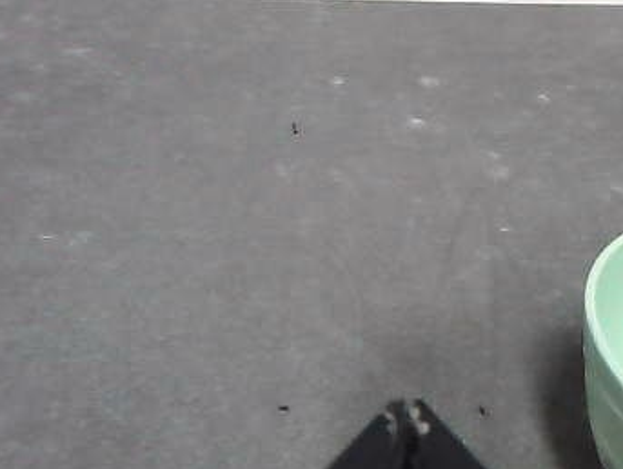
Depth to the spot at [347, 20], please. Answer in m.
0.704 m
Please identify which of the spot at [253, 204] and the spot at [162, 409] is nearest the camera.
the spot at [162, 409]
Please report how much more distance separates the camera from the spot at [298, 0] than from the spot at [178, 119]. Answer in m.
0.228 m
